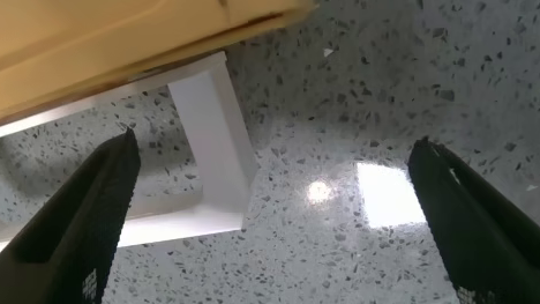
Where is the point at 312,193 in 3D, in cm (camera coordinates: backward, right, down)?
(-16.1, 1.8, 1.8)

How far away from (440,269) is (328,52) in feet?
0.338

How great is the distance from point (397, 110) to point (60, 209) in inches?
4.59

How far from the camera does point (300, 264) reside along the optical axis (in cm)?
17.4

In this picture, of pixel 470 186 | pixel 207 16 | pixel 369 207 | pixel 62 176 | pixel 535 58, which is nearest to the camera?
pixel 207 16

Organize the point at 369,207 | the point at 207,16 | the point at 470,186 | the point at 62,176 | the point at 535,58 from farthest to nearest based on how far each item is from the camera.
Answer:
the point at 62,176 → the point at 369,207 → the point at 535,58 → the point at 470,186 → the point at 207,16

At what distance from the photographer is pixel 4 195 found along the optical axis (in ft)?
0.638

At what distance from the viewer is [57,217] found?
0.084m

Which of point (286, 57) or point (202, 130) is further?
point (286, 57)

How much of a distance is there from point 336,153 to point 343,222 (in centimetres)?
3.2

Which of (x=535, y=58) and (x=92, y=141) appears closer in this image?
(x=535, y=58)

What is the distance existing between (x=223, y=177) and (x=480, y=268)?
0.072m

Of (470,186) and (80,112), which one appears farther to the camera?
(80,112)

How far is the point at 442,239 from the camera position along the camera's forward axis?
4.17 inches

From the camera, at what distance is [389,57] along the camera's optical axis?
13.7 centimetres

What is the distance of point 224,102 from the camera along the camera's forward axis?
116mm

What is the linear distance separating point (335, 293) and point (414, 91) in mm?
97

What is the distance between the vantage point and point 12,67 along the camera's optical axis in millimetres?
78

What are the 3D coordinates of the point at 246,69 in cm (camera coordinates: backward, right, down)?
(-14.8, -0.9, -3.2)

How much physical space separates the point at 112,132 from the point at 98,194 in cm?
8.6

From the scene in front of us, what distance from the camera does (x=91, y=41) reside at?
0.073 meters

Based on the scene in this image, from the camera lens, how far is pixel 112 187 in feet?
0.324

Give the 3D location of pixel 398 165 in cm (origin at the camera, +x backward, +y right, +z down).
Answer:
(-15.0, 5.0, 0.6)
